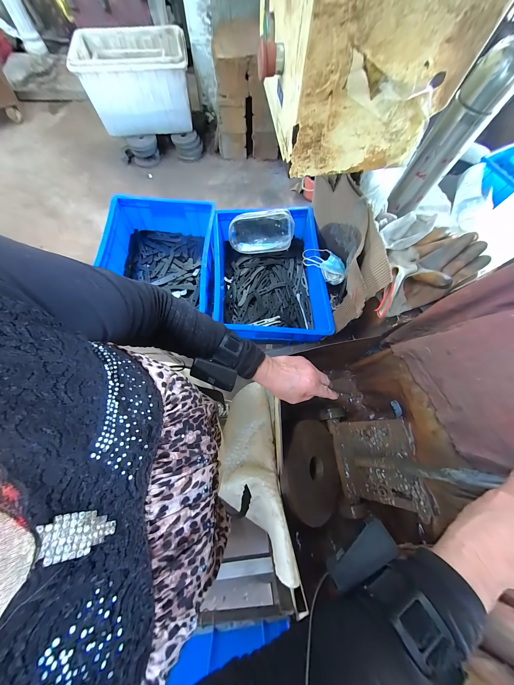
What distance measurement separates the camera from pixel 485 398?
0.960ft

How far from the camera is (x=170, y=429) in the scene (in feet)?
0.65

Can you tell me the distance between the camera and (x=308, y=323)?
658 millimetres

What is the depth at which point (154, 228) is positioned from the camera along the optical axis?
75.8 centimetres

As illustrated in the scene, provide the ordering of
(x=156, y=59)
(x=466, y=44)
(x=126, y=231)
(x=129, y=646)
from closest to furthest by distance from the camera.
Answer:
(x=129, y=646) < (x=466, y=44) < (x=126, y=231) < (x=156, y=59)

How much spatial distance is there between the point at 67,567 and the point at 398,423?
0.46 metres

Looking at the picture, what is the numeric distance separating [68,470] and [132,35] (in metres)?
2.53

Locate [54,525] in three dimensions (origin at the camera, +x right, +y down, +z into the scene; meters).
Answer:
(-0.114, 0.104, 0.126)

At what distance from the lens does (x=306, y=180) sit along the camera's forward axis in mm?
1597

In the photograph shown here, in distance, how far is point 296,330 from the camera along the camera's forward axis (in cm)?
54.8

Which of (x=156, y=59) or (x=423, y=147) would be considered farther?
(x=156, y=59)

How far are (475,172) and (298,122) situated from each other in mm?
535

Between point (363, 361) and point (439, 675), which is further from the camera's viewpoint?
point (363, 361)

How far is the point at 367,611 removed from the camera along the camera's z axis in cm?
18.8

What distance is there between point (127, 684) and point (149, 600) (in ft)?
0.13

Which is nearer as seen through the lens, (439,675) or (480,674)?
(439,675)

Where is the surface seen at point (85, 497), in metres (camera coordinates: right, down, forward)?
(-0.110, 0.099, 0.142)

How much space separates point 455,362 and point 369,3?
1.320 ft

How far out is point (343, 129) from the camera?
11.72 inches

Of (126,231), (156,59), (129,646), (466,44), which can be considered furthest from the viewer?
(156,59)

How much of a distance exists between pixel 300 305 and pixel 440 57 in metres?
0.48

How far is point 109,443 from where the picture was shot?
0.533ft

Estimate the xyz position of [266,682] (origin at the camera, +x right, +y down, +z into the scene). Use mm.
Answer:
(7, 262, 171)
